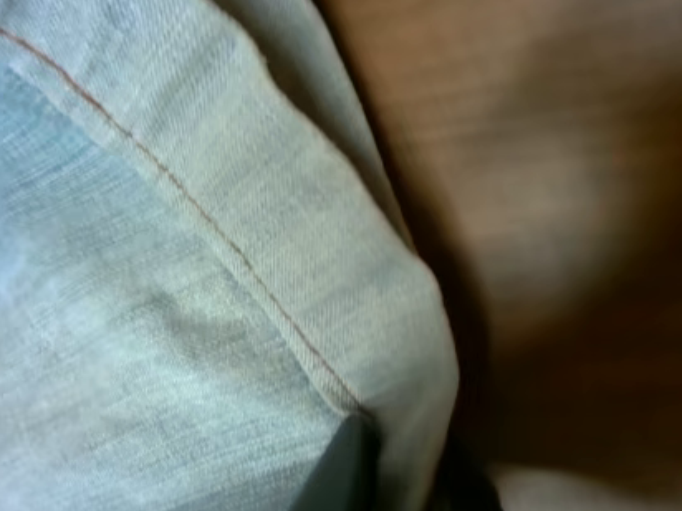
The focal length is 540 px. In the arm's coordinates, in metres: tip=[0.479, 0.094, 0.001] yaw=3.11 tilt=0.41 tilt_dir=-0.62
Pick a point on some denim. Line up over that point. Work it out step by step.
Denim: pixel (156, 298)
Where the gripper would land: (411, 424)
Error right in the image ≈ -0.057 m
Error up in the image ≈ 0.020 m
Image right, in the arm's axes = (cos(yaw), sin(yaw)) = (cos(3.11), sin(3.11)) = (-1.000, 0.032)
Image up, in the arm's axes = (-sin(yaw), cos(yaw)) = (-0.032, -1.000)
Move = error right · image right + error up · image up = -0.057 · (-1.000, 0.032) + 0.020 · (-0.032, -1.000) = (0.056, -0.022) m
Target = tip + move = (0.479, 0.094) + (0.056, -0.022) = (0.535, 0.072) m
Distance to move = √(0.056² + (-0.022)²) = 0.060 m
Already lined up (within 0.02 m)? 0.060 ≥ 0.02, so no
